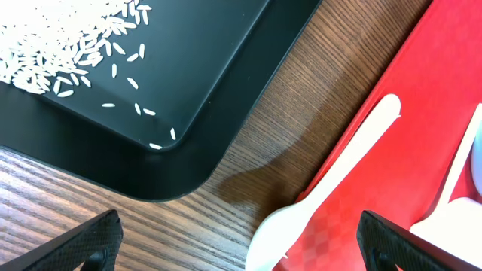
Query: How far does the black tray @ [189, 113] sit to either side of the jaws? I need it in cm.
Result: left: 2.9
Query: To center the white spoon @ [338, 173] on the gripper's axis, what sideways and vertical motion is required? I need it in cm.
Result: right: 7.1, down: 3.0
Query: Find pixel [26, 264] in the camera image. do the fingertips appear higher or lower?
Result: higher
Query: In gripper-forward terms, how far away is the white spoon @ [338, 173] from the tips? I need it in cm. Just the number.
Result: 7.6
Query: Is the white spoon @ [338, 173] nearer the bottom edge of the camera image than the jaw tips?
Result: no
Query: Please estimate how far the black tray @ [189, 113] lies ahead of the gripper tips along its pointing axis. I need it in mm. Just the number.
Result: 60
